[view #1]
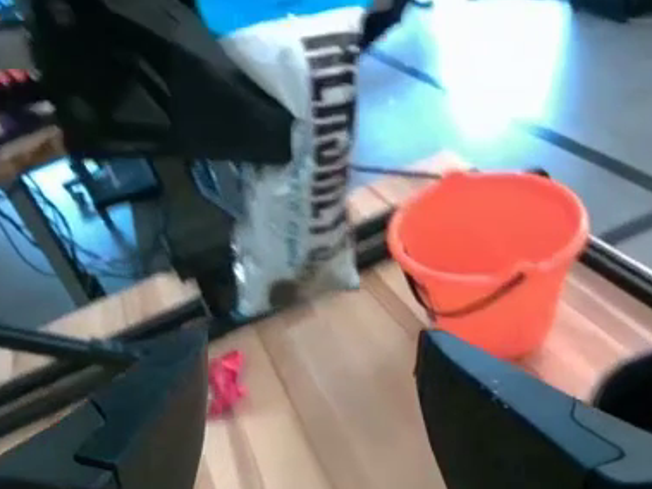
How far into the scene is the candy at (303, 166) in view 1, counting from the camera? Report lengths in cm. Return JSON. {"result_cm": 10.9}
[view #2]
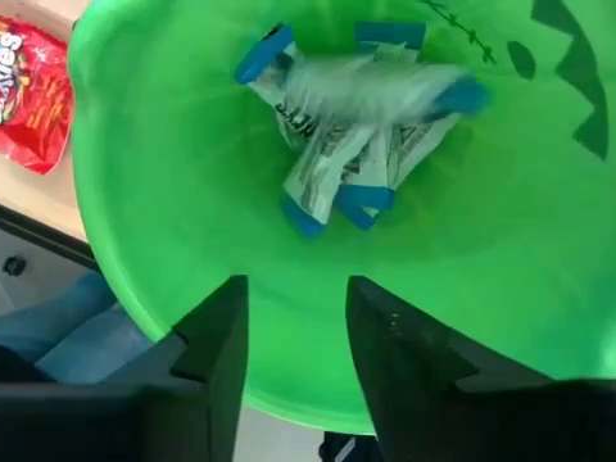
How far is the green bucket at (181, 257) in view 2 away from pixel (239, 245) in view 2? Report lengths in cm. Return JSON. {"result_cm": 3.7}
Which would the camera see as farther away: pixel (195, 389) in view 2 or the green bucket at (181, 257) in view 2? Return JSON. {"result": "green bucket at (181, 257) in view 2"}
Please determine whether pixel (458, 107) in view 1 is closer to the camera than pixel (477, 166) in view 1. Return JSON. {"result": false}
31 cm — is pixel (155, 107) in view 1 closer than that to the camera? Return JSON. {"result": true}
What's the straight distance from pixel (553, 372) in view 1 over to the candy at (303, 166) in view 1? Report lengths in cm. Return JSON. {"result_cm": 48.8}
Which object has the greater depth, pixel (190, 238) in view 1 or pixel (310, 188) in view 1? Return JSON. {"result": "pixel (190, 238) in view 1"}
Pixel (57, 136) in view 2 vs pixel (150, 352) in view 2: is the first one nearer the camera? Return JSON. {"result": false}
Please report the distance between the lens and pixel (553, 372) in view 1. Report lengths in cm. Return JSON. {"result_cm": 52.8}
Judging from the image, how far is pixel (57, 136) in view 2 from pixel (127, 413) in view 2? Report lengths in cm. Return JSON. {"result_cm": 26.2}
